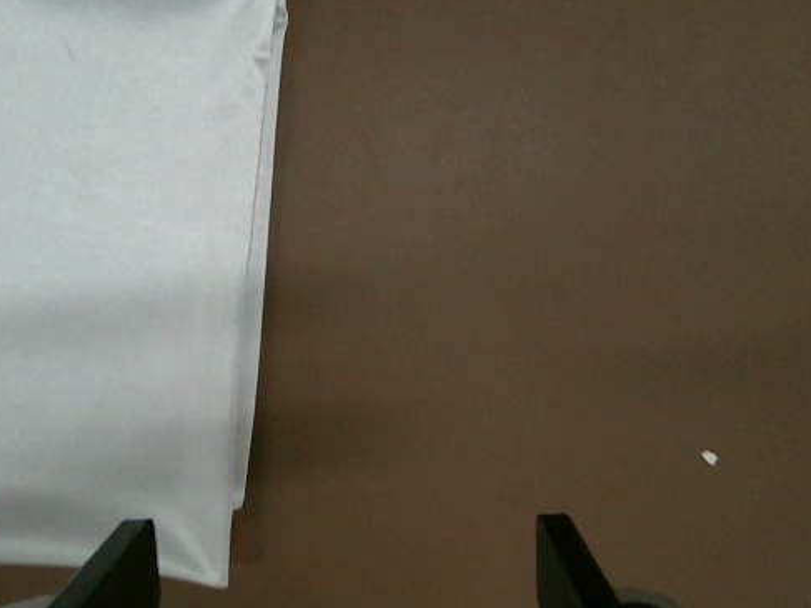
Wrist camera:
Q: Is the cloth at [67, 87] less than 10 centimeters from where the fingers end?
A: No.
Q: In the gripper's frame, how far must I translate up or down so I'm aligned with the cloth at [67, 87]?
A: Up: 14.7 centimeters.
